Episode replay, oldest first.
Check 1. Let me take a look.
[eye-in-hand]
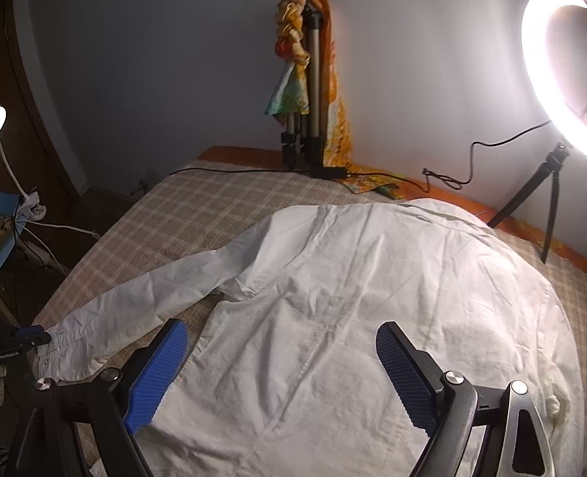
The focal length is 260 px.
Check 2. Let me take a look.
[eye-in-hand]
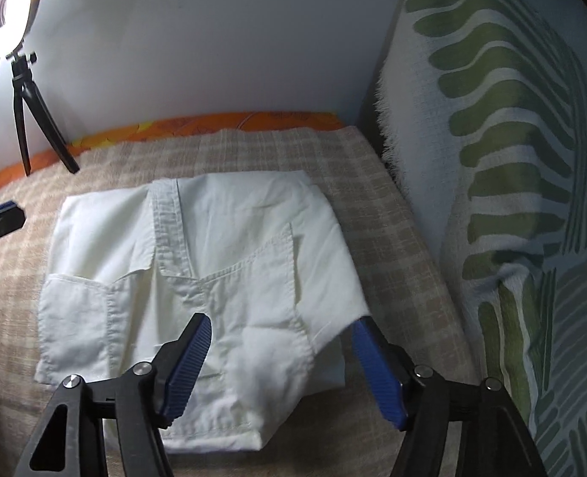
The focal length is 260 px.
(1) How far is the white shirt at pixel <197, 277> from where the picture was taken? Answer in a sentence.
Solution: I'd say 161 mm.
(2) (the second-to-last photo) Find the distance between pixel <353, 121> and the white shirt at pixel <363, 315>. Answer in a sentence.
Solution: My estimate is 363 mm.
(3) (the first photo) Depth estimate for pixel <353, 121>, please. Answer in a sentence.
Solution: The depth is 461 mm.
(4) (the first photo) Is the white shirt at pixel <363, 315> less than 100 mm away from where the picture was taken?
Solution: No
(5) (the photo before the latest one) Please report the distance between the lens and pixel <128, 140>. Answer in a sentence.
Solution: It's 842 mm away.
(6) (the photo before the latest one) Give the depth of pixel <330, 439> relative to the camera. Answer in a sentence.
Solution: Pixel <330, 439> sits about 185 mm away.
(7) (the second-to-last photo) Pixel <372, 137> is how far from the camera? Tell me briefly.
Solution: About 466 mm from the camera.
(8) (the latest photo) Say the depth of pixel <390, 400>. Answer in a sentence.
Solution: I'd say 66 mm.
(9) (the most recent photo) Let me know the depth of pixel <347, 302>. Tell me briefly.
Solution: Approximately 151 mm.
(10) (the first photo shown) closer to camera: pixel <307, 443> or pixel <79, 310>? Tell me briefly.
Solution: Going with pixel <307, 443>.
